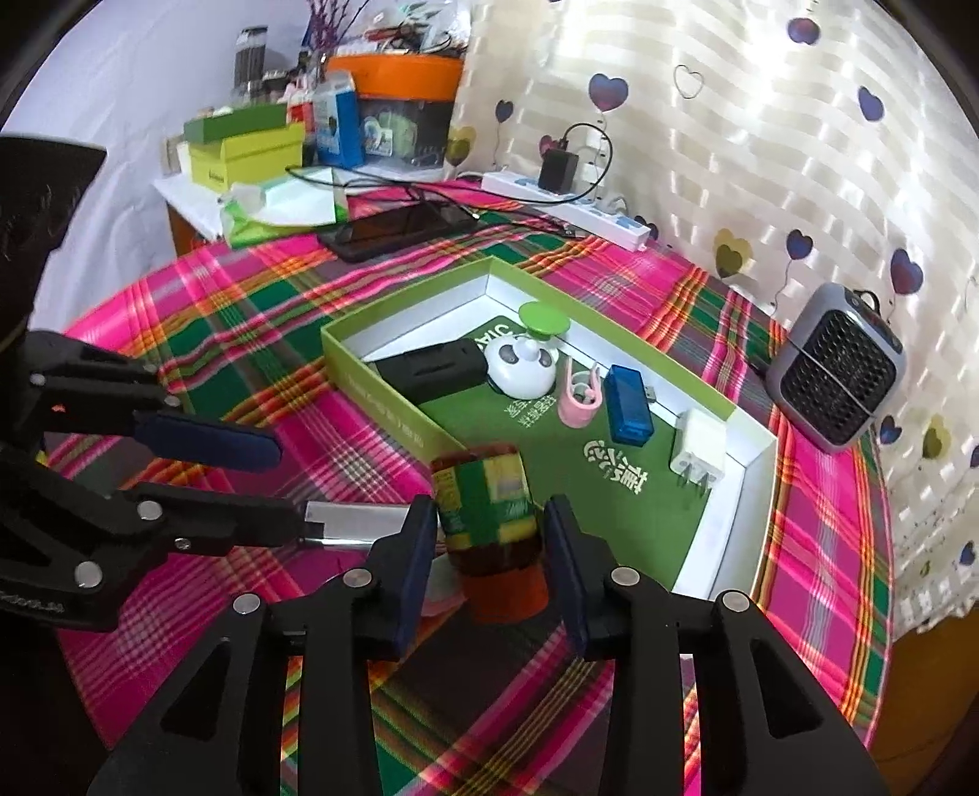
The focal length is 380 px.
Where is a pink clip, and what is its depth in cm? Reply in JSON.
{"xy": [579, 401], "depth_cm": 21.3}
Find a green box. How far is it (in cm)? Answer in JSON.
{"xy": [253, 158], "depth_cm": 39.4}
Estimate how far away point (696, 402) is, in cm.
21.6
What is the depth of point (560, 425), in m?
0.207
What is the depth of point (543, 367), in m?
0.213
